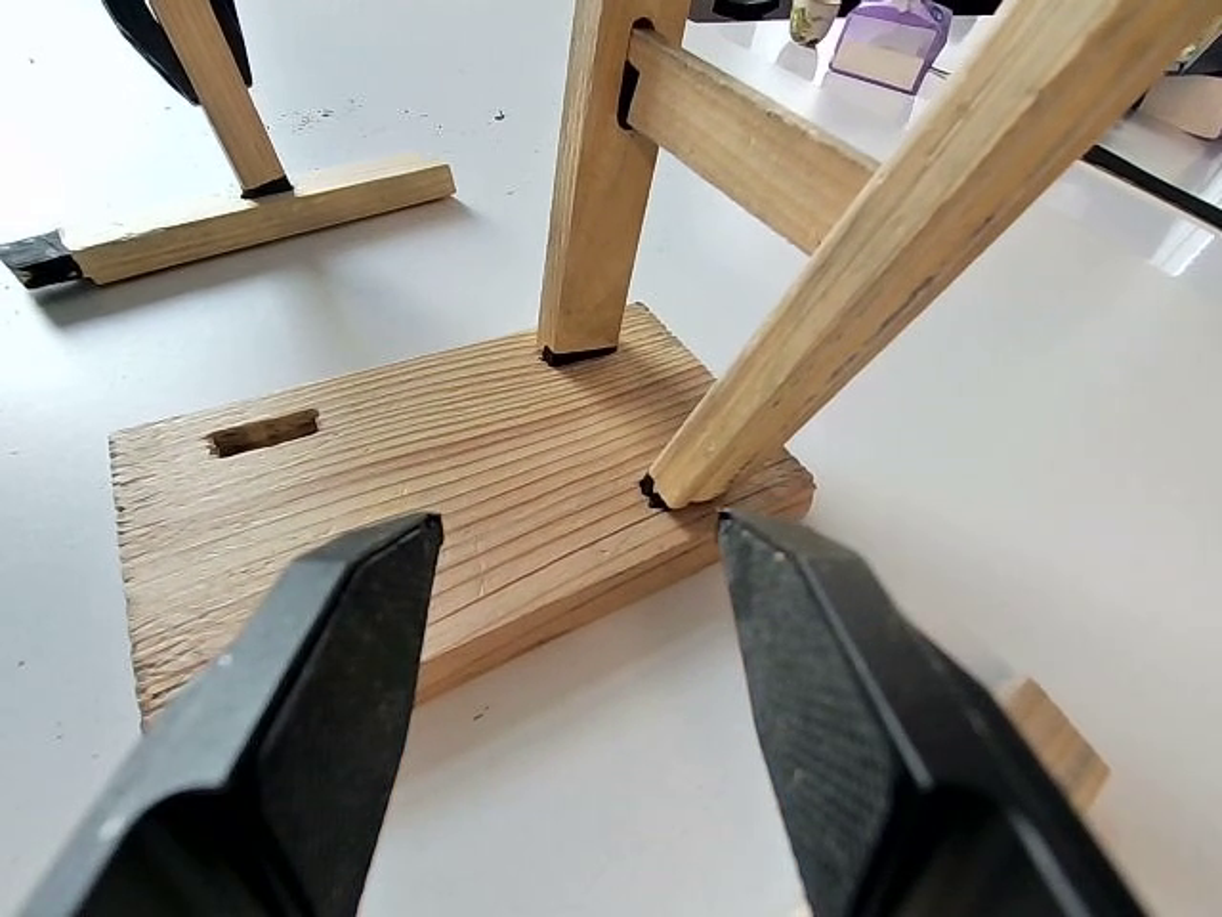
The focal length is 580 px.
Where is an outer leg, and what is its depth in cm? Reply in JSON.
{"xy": [226, 106], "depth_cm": 26.8}
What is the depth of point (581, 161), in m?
0.196
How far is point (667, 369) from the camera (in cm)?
24.7
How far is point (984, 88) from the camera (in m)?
0.095
